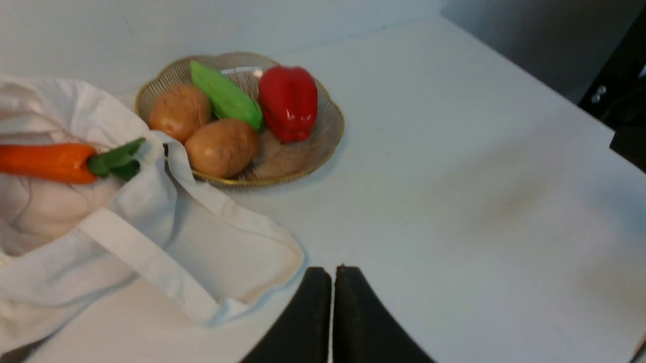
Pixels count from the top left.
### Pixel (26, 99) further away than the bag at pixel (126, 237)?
yes

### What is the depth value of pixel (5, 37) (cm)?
46.6 cm

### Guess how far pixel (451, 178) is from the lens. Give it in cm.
61.5 cm

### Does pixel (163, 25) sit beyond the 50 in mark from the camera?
no

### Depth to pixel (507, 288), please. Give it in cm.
50.0 cm

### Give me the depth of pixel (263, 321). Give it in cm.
41.0 cm

